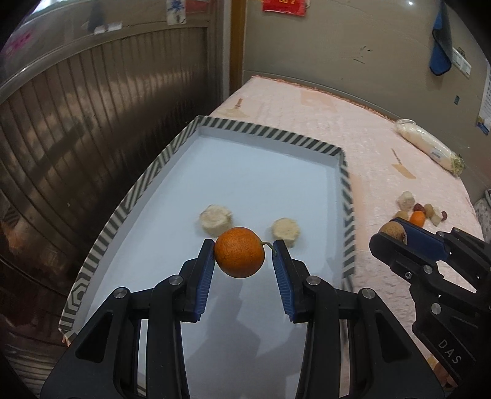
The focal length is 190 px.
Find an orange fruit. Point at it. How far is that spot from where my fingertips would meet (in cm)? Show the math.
Where the fingertips would meet: pixel (242, 250), depth ~ 13.1 cm
Orange fruit: pixel (239, 251), depth ~ 10.5 cm
Forward = object depth - fingertip depth = 10.5 - 13.1 = -2.6 cm
Right of the fingertips ~ -0.2 cm
Down from the fingertips ~ -0.6 cm
Total distance = sqrt(forward**2 + right**2 + down**2) = sqrt((-2.6)**2 + (-0.2)**2 + (-0.6)**2) = 2.7 cm
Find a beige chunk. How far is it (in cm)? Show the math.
Location: (285, 229)
Opposite edges: (272, 224), (297, 237)
Size in the image = sqrt((297 - 272)**2 + (237 - 224)**2) = 28 px
Physical size ~ 2.7 cm
Depth = focal length * physical size / size in the image = 190 * 2.7 / 28 = 18.3 cm
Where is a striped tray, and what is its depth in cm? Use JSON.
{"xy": [266, 173], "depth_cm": 24.3}
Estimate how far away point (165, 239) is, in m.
0.18
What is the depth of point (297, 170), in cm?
25.2
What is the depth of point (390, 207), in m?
0.23
